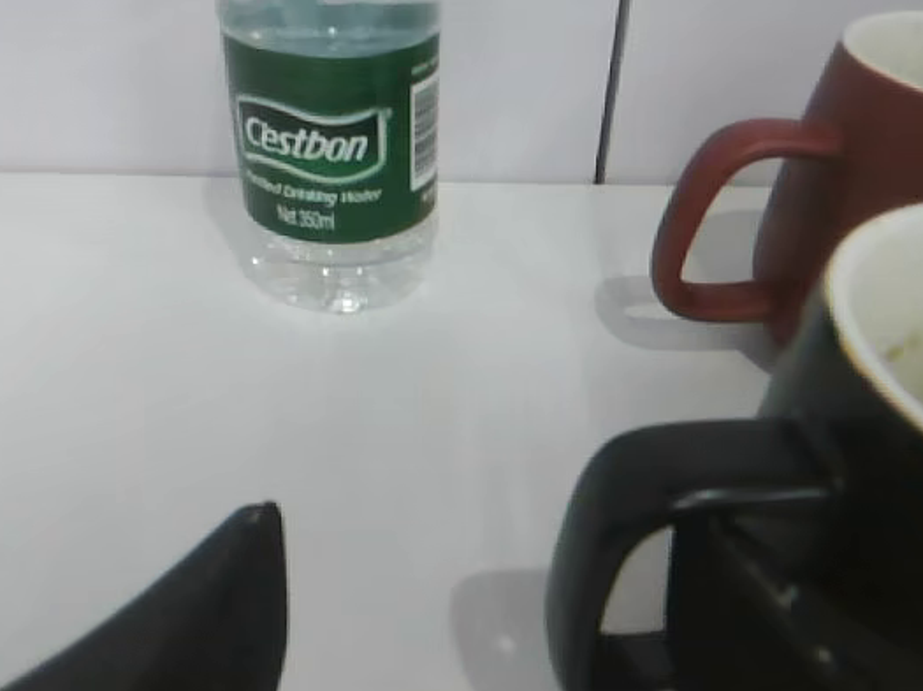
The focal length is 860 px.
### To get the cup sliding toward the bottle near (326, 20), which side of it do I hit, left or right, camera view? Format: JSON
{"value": "right"}

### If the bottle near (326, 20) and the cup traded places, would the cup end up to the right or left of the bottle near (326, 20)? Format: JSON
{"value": "left"}

